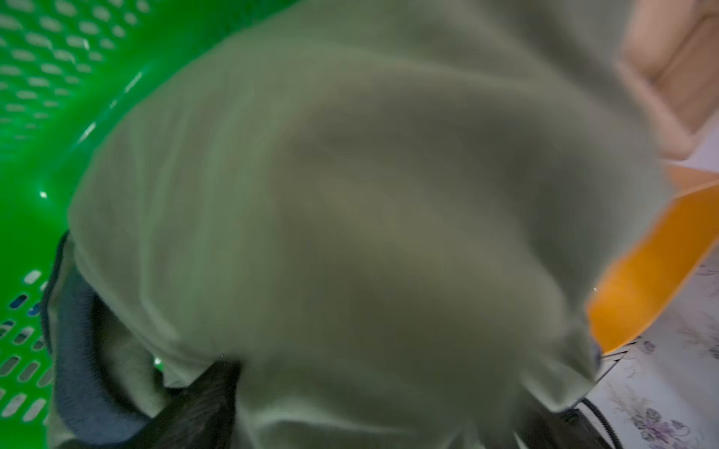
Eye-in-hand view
up-down alignment to the green basket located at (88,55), tool frame:
Up 0.099 m.
lateral correction for the green basket:
Left.
TCP to the green basket along tool axis:
0.057 m.
